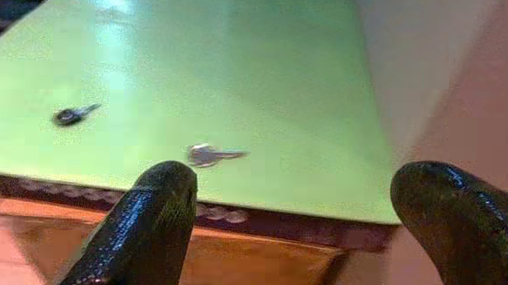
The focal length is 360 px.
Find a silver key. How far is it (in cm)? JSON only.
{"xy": [210, 155], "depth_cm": 32.6}
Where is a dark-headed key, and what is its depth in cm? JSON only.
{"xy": [74, 115], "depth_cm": 33.3}
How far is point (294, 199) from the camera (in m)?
0.308
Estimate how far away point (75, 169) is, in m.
0.298
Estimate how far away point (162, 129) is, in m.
0.342
